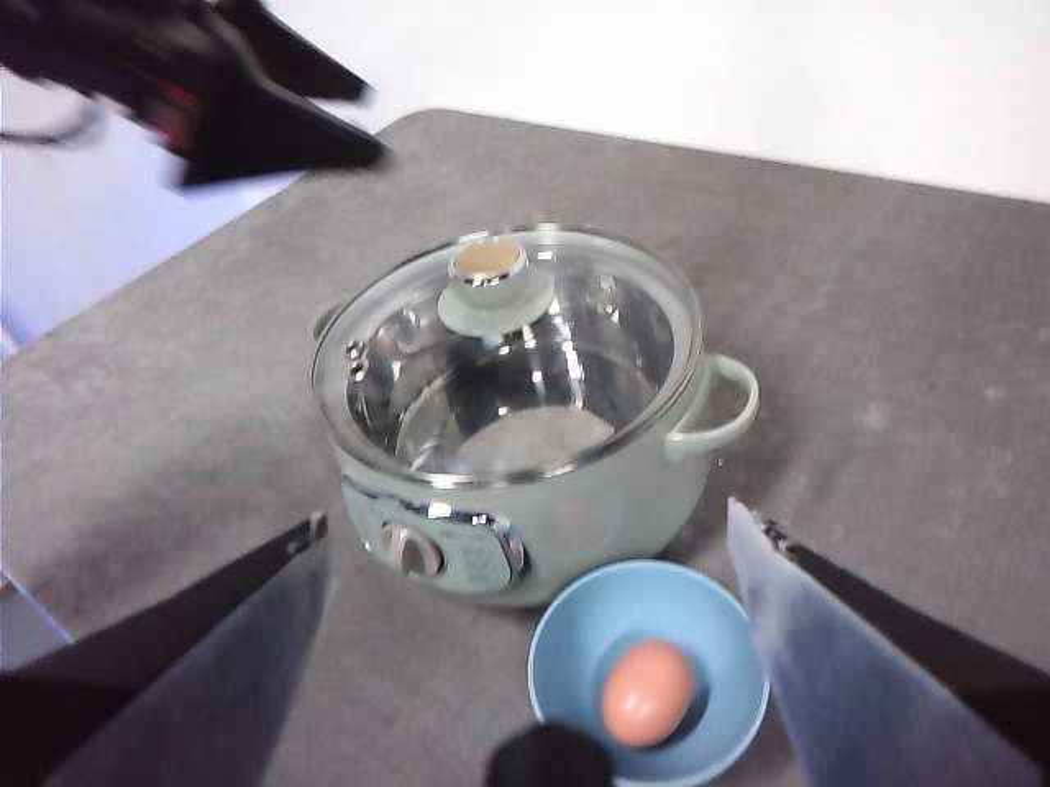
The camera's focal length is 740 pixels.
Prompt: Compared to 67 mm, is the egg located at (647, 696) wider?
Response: No

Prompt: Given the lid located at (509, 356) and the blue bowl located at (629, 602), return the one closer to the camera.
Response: The blue bowl

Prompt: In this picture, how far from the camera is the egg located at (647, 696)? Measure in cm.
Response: 38.0 cm

